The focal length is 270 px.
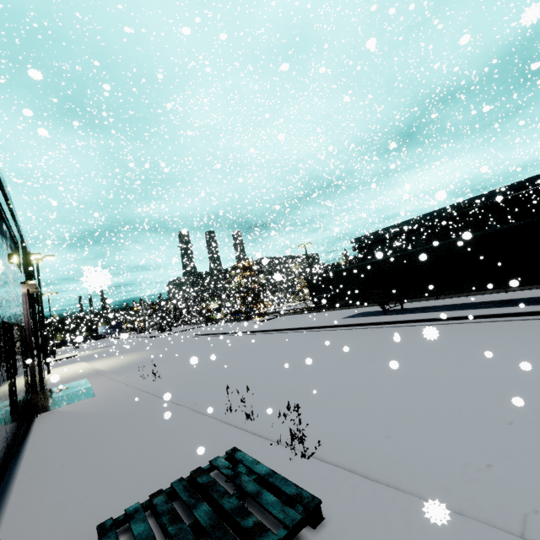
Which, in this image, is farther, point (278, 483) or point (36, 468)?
point (36, 468)

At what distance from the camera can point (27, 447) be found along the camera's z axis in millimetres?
6832

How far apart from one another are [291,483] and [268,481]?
1.04 feet

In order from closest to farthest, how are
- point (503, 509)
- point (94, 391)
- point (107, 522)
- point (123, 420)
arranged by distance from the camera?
point (503, 509)
point (107, 522)
point (123, 420)
point (94, 391)

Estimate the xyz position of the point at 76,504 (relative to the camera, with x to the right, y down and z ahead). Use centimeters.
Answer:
(-294, 355, 410)

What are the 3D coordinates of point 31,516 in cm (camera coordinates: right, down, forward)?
(-354, 366, 401)

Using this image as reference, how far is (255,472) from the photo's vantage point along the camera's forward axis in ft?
12.1

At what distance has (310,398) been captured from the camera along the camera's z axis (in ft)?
23.1

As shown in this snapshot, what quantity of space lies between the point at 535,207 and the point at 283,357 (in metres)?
31.4

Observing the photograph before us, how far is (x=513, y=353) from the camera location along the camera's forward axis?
7367 mm

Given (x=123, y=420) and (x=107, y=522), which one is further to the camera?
(x=123, y=420)

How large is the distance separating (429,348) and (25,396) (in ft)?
46.3

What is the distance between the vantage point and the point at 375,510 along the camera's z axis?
2947 millimetres

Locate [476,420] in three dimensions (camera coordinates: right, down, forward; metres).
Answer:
(3.56, 2.60, 4.66)

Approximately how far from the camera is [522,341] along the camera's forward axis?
8227 millimetres

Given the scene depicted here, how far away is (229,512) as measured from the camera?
3062 mm

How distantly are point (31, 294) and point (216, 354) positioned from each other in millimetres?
10558

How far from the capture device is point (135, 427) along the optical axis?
674 cm

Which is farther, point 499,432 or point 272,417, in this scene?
point 272,417

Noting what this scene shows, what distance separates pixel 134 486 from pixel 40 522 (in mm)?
1229

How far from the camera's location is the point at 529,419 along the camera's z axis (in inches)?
173

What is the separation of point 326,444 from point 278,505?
1.52 m

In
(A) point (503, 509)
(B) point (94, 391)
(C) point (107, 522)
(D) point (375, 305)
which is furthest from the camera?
(D) point (375, 305)
